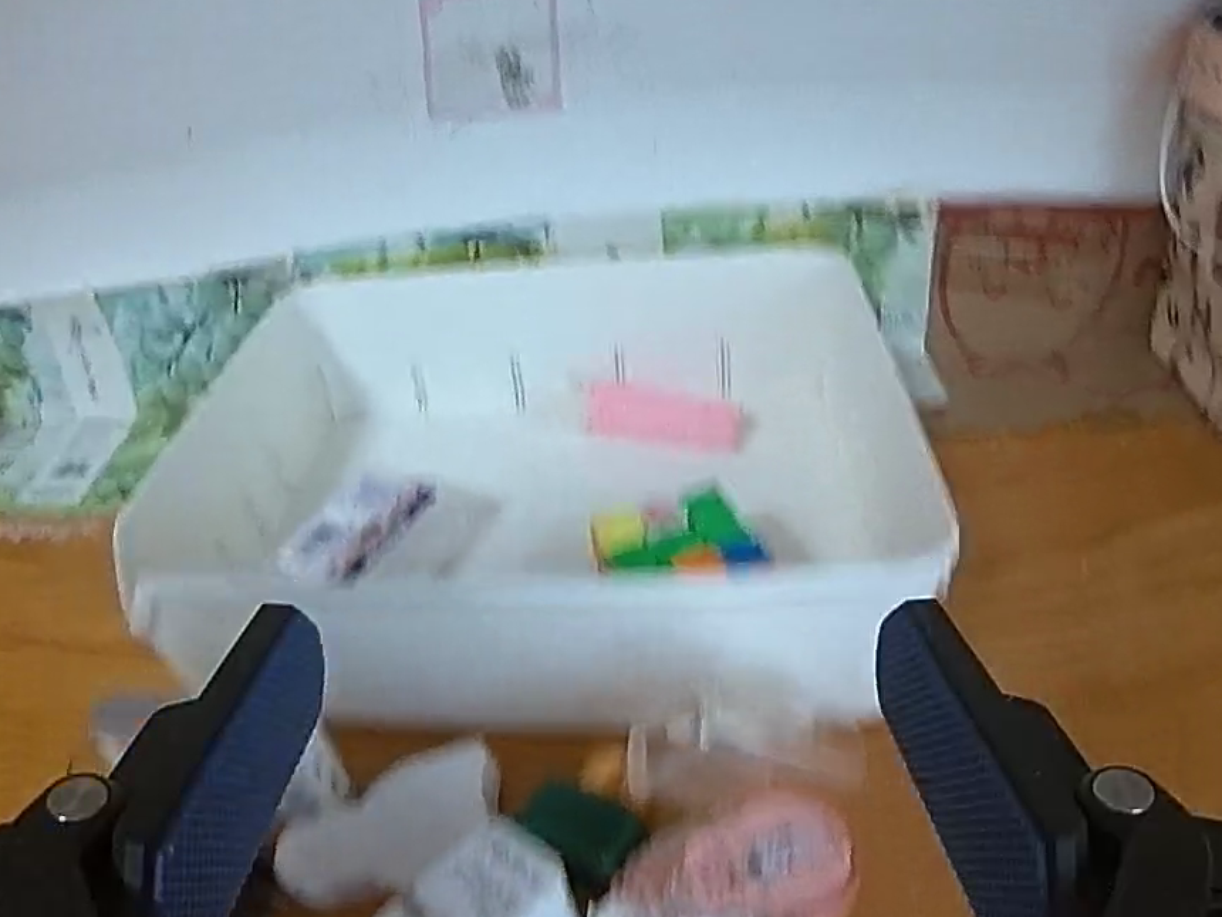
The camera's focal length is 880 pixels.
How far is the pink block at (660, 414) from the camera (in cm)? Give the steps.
Actual size ≈ 8.5 cm
Edges: (587, 406), (744, 425)
Size in the image = √((744 - 587)² + (425 - 406)²) = 158 px
Depth = focal length · actual size / size in the image = 880 · 8.5 / 158 = 47.3 cm
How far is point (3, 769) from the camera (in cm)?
30.0
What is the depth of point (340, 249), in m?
0.490
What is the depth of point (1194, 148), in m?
0.404
